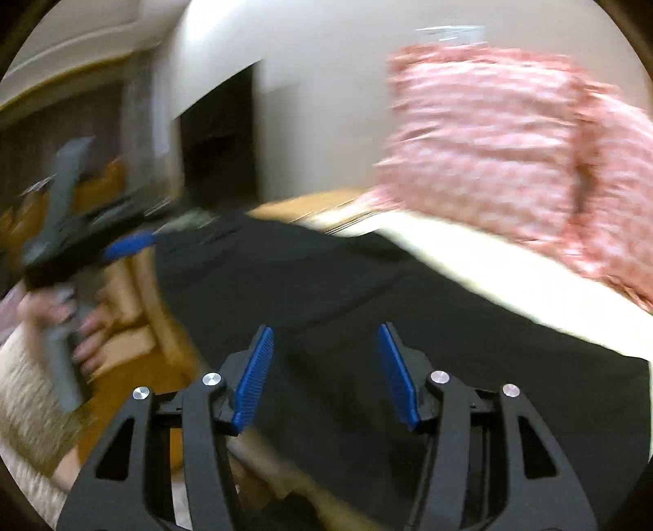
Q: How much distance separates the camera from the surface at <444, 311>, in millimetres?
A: about 198 millimetres
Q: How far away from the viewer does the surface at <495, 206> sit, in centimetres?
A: about 37.6 centimetres
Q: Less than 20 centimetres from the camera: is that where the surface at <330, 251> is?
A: no
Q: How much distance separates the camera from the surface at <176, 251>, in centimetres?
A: about 31.1 centimetres
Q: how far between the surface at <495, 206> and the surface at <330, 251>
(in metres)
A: about 0.325 metres
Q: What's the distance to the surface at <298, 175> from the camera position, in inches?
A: about 38.0 inches
